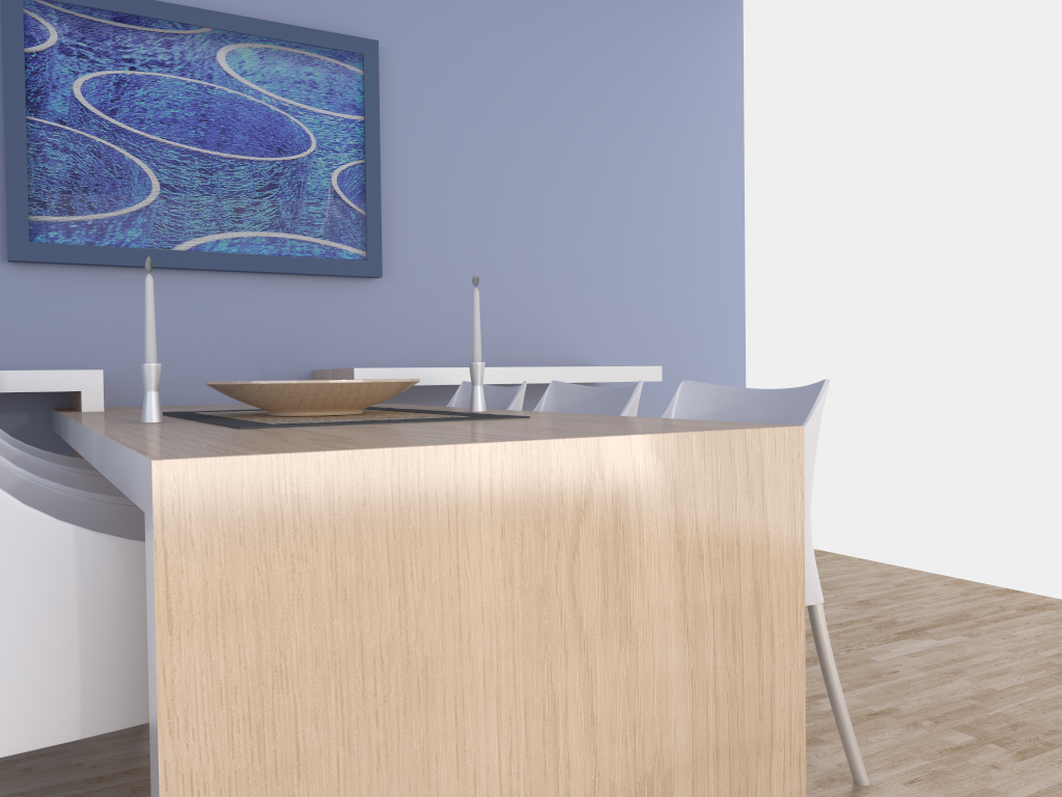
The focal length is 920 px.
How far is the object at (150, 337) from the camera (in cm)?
192.0
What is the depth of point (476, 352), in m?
2.28
